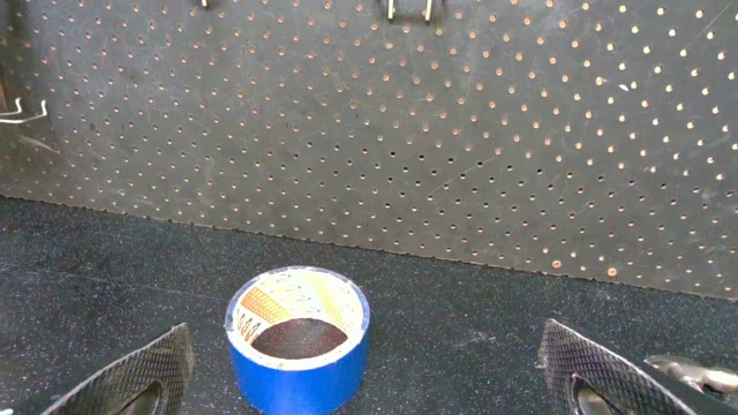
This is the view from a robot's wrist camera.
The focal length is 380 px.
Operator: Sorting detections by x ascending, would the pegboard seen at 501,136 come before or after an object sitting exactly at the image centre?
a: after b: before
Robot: a
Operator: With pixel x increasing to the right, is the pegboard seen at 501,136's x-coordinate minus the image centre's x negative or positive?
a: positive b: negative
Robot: a
